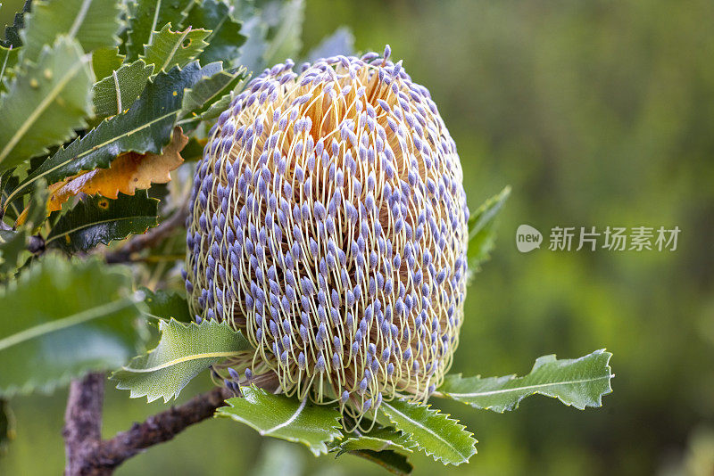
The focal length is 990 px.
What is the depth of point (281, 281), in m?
0.300
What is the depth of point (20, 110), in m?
0.248
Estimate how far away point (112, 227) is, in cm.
30.4
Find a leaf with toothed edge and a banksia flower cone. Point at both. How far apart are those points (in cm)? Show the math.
Leaf with toothed edge: at (126, 127), depth ≈ 28.2 cm
Banksia flower cone: at (333, 234), depth ≈ 29.0 cm
Offset across the image ≈ 6.6 cm
Depth offset = 29.0 - 28.2 = 0.8 cm
Total distance = √(offset across the image² + depth offset²) = √(6.6² + 0.8²) = 6.6 cm
